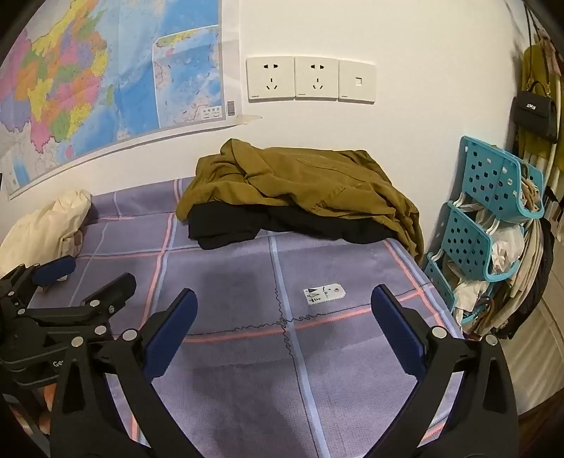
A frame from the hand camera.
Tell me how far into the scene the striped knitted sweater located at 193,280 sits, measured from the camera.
I don't see the striped knitted sweater anywhere in the frame.
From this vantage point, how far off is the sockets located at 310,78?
312 mm
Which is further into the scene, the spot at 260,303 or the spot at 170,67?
The spot at 170,67
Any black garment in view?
Yes
